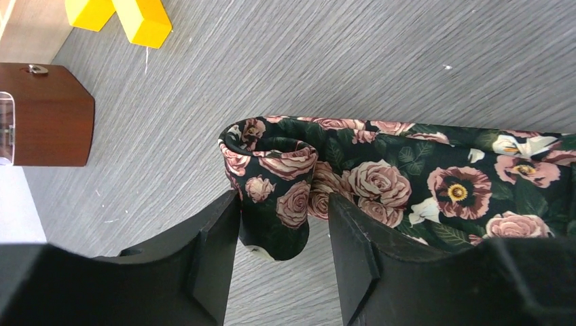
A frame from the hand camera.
Question: Looking at this photo, is the point at (51, 49) or the point at (435, 72) farther from where the picture was taken? Reply in plain English.
Answer: In this photo, of the point at (51, 49) and the point at (435, 72), the more distant one is the point at (51, 49).

Question: What's the z-distance of the point at (180, 156) from the camera? Reply in plain English.
Answer: Seen from the camera, the point at (180, 156) lies at a depth of 0.242 meters.

Question: how far away is the point at (257, 175) from the camera in this shot
Reply in plain English.
Answer: The picture puts the point at (257, 175) at a depth of 0.127 meters.

Question: Does the point at (327, 92) appear deeper in the image than the point at (261, 190)? Return a boolean.
Answer: True

Question: i need the depth for the point at (213, 58)
Reply in plain English.
Answer: The z-distance from the camera to the point at (213, 58) is 0.206 meters.

